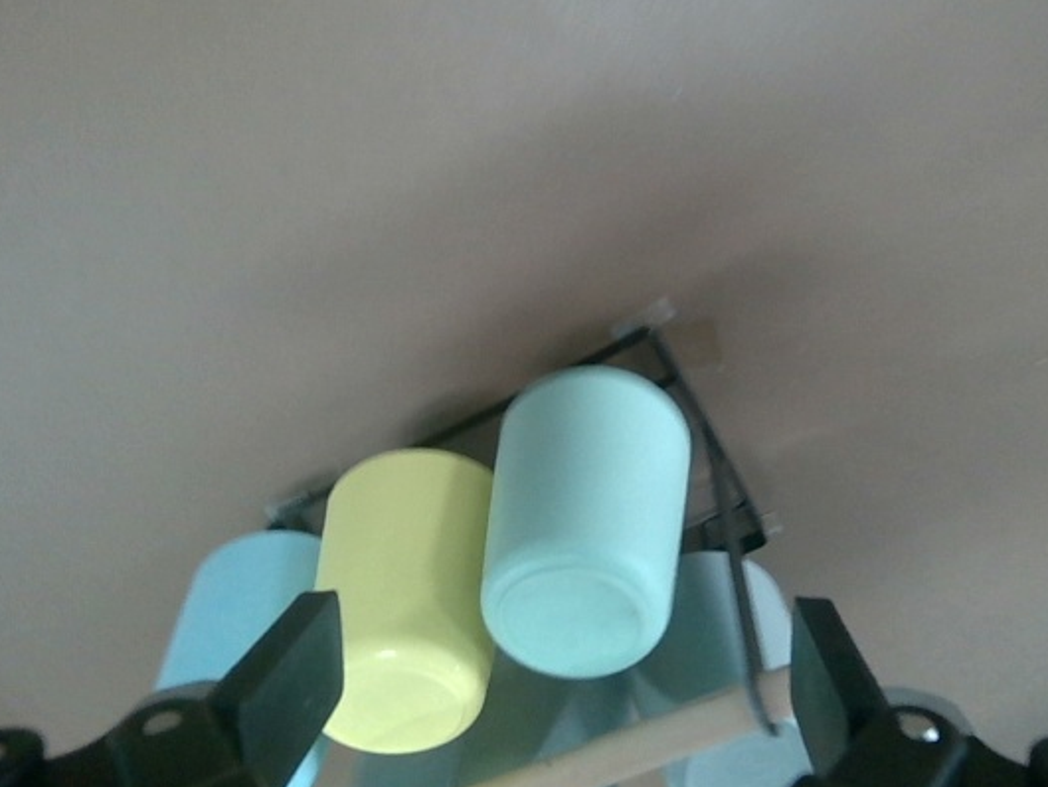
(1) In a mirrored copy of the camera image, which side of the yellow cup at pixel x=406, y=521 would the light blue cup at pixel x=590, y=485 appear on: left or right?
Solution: Left
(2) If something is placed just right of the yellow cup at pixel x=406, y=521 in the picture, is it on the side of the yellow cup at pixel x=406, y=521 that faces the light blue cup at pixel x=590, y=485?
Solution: Yes
